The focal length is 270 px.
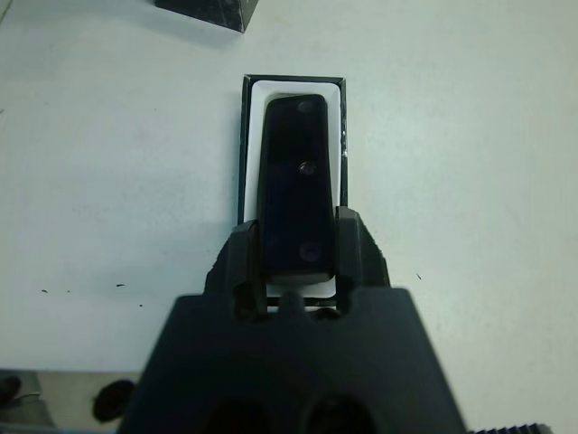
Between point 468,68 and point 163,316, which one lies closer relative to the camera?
point 163,316

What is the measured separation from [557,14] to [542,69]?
0.174ft

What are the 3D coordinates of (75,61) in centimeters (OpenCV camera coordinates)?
(-11.6, -8.9, 13.6)

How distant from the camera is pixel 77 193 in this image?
131 millimetres

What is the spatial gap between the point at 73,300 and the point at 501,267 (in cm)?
22.0

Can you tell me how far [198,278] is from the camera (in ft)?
0.434

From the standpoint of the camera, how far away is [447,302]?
14.1 centimetres

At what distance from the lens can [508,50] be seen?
0.532ft

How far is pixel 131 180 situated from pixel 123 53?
0.068 m

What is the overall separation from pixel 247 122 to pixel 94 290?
0.108m

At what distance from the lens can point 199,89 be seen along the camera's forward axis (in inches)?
5.54

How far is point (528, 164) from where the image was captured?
0.507 feet

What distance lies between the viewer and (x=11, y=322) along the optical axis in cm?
12.4

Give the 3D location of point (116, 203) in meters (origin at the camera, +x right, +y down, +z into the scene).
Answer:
(-0.090, -0.014, 0.132)

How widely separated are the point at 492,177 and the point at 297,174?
4.63 inches

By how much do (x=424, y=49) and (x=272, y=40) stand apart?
8.8 cm

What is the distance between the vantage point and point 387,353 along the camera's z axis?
5.0 cm

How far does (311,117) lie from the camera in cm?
11.8

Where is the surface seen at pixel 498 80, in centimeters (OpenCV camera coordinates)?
(12.1, -9.1, 15.9)
